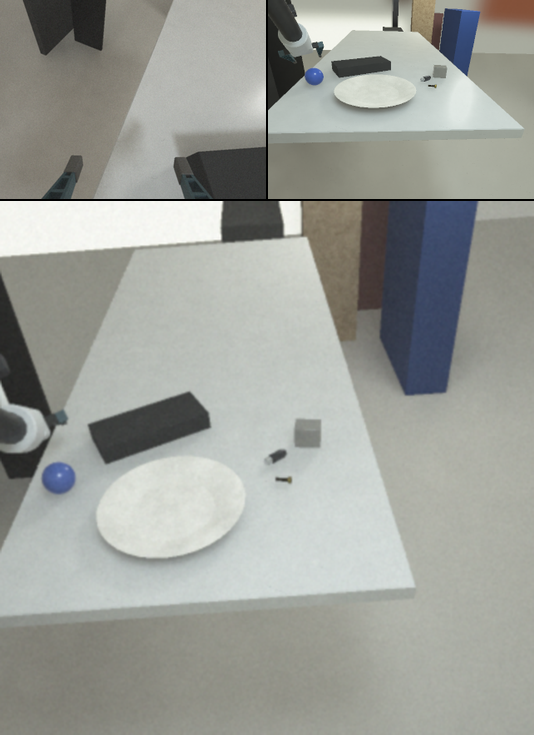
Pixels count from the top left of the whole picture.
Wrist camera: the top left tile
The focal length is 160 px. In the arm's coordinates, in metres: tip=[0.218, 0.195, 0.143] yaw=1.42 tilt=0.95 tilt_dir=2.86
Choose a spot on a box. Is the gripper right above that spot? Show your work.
Box: at (252, 182)
Where the gripper would land if lowered straight down: (118, 171)
Offset right in the picture ≈ 0.135 m
Offset up in the picture ≈ -0.010 m
Picture right, in the arm's axes = (cos(yaw), sin(yaw)) = (cos(1.42), sin(1.42)) = (0.150, 0.989)
Picture up, in the arm's axes = (-sin(yaw), cos(yaw)) = (-0.989, 0.150)
Move = offset right × picture right + offset up × picture up = 0.135 × (0.150, 0.989) + (-0.010) × (-0.989, 0.150) = (0.030, 0.132) m
Goal = tip + move = (0.218, 0.195) + (0.030, 0.132) = (0.248, 0.327) m
Distance to move = √(0.030² + 0.132²) = 0.135 m
Lined up (within 0.02 m)? 0.135 ≥ 0.02, so no
